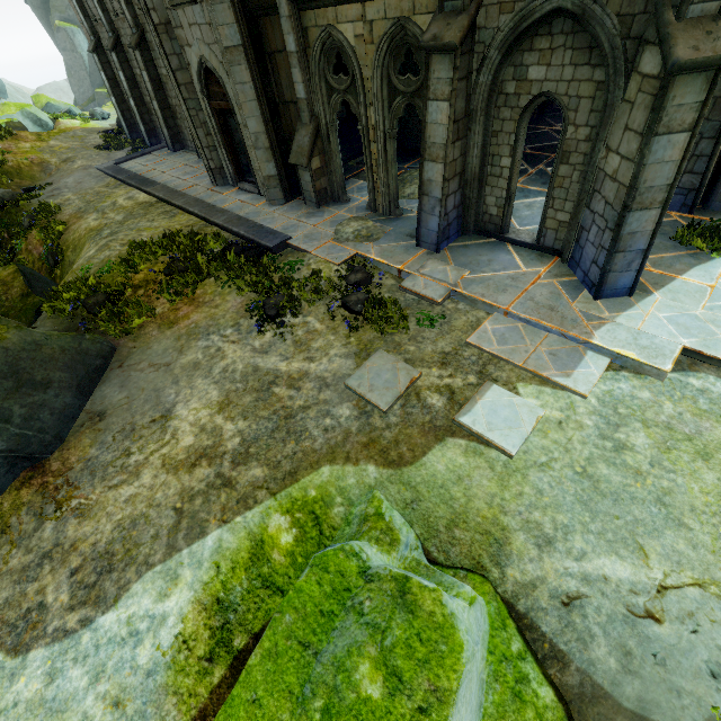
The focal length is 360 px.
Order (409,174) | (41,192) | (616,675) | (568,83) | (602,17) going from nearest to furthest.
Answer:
(616,675), (602,17), (568,83), (409,174), (41,192)

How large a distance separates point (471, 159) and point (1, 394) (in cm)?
1023

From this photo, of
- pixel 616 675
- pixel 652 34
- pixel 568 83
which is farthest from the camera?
pixel 568 83

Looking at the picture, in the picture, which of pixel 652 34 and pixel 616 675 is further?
pixel 652 34

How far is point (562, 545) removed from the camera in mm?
4438

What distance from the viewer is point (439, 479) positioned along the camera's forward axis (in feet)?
17.1

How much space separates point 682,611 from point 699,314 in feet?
16.4

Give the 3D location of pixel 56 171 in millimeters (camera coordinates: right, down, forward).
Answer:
(-16278, -10117, 19328)

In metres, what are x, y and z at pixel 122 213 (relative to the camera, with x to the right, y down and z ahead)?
(-9.42, -5.81, 14.25)

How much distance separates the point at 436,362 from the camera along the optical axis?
671 centimetres

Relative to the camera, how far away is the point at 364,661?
3078 mm

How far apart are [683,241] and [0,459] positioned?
45.8ft

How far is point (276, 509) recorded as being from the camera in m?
5.41

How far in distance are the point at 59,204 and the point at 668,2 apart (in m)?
20.7

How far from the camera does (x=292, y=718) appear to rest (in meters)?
3.10

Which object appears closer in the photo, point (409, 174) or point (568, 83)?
point (568, 83)

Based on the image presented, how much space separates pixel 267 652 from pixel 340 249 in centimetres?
848

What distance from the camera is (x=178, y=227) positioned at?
12.3 m

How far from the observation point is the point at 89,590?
493 centimetres

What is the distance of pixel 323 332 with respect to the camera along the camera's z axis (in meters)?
7.86

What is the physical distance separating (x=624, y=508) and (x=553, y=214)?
19.5 feet

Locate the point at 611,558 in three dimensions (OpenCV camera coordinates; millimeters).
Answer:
(2982, 2352, 4289)

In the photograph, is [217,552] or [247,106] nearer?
[217,552]
